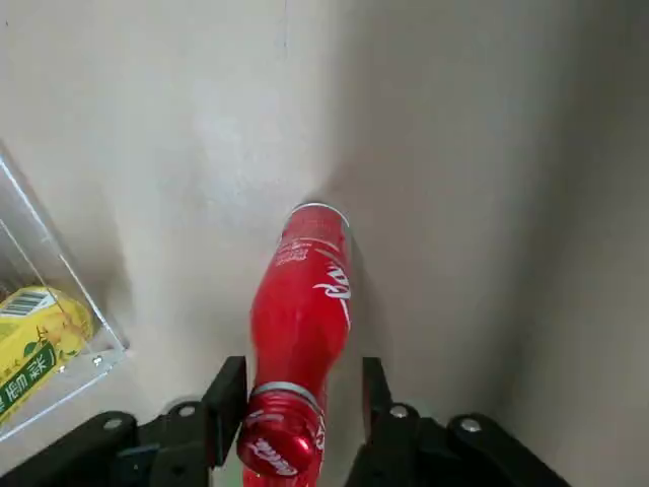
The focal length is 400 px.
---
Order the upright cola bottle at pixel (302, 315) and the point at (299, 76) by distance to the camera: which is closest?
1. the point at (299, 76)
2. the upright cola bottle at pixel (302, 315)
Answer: 2
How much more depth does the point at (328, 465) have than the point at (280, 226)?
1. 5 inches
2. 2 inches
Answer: 1
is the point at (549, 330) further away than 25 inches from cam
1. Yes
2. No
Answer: 2
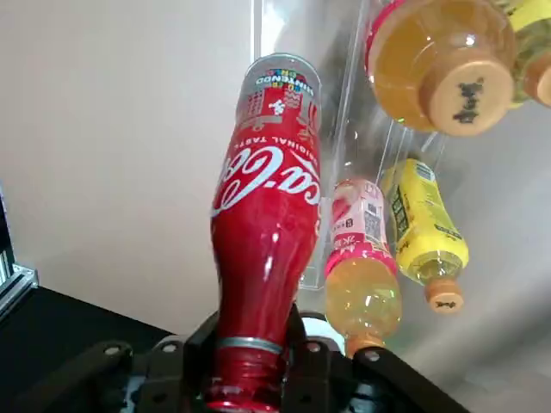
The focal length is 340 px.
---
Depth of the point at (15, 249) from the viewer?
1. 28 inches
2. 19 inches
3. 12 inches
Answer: 1
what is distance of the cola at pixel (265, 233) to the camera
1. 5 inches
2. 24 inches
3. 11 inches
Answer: 1
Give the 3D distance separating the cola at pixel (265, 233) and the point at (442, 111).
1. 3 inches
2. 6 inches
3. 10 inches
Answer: 1
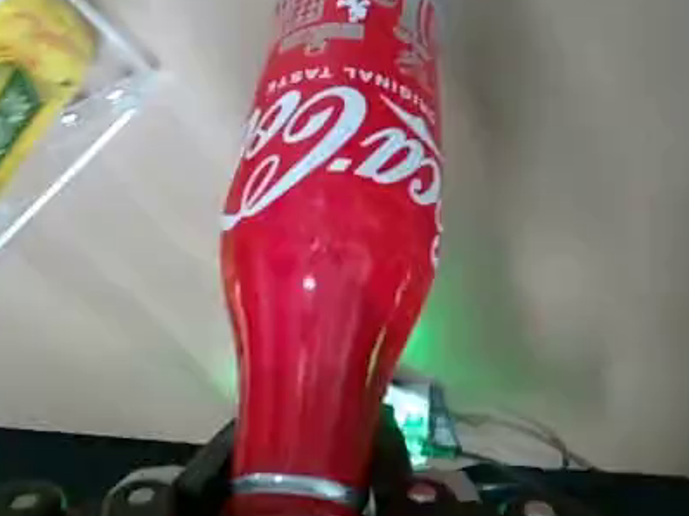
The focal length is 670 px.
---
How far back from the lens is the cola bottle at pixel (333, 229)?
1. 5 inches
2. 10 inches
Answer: 1
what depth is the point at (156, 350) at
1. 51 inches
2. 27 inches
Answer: 2
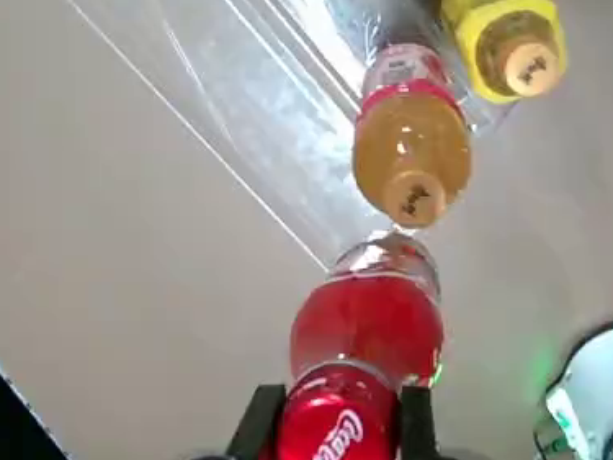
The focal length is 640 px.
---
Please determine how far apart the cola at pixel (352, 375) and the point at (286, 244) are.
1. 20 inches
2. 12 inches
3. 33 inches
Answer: 1
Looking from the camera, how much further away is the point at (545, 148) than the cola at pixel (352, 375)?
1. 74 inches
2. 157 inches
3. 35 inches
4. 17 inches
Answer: 4
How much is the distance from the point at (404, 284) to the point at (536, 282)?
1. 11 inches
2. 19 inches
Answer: 2
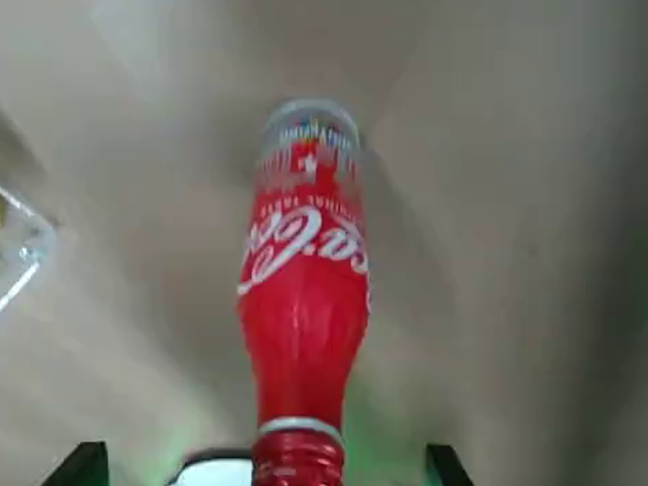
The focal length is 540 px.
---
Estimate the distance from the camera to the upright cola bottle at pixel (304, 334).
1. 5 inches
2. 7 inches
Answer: 2
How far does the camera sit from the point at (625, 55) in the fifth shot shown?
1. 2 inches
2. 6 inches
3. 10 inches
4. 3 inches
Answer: 3
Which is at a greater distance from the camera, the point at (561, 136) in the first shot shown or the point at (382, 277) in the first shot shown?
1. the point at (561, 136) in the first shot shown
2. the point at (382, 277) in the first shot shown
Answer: 2
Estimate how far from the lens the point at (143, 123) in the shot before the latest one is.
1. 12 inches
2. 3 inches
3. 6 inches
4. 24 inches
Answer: 4
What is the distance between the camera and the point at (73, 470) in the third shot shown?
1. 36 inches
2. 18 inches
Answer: 1
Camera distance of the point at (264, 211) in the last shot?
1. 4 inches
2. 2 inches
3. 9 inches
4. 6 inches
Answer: 3
